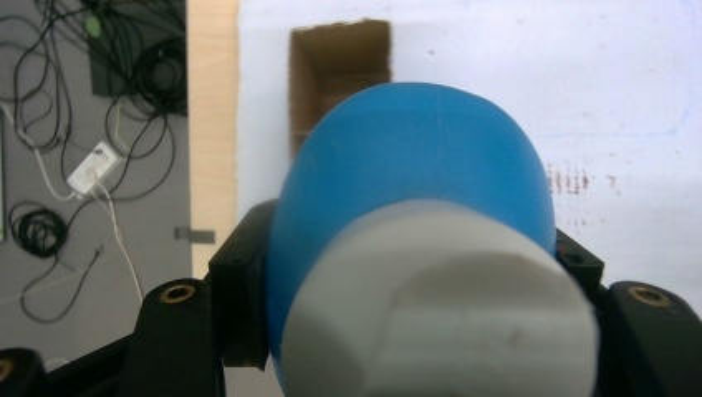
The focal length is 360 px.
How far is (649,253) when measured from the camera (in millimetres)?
467

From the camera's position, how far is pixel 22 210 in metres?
1.347

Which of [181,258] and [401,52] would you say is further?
[181,258]

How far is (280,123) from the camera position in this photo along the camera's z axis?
1.716 feet

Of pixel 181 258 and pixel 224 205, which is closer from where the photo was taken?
pixel 224 205

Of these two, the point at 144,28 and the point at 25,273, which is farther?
the point at 25,273

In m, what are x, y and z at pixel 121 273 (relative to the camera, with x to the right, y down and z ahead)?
(-0.846, 0.275, 1.313)

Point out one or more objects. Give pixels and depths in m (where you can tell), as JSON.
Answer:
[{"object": "blue bottle", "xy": [414, 191]}, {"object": "open cardboard box", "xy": [340, 75], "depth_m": 0.492}, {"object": "pale grey cap", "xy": [439, 305]}]

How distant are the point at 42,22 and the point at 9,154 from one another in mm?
505

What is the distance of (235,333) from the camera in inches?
3.40

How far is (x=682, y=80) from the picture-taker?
45.0 cm

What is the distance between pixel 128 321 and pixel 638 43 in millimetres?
1614

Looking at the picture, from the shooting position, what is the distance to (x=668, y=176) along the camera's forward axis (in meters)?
0.458

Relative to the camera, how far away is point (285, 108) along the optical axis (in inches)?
20.49

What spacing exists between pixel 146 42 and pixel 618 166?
4.512 feet

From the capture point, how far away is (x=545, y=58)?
46.8cm

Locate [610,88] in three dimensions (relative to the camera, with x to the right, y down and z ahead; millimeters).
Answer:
(334, -143, 461)

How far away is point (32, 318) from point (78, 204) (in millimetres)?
495
